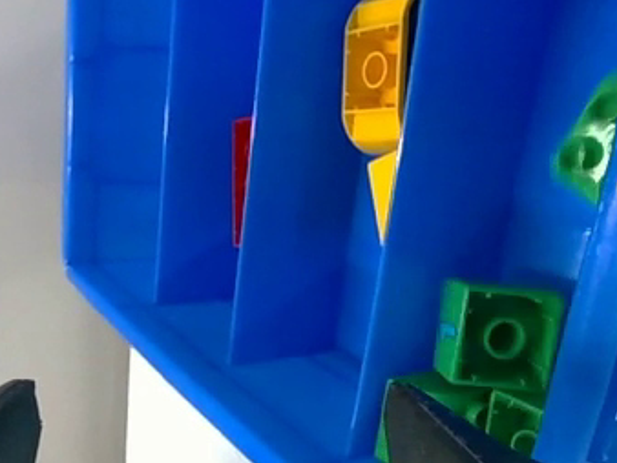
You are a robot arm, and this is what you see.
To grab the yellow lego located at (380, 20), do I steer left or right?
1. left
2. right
2
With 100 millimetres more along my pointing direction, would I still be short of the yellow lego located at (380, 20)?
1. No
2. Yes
2
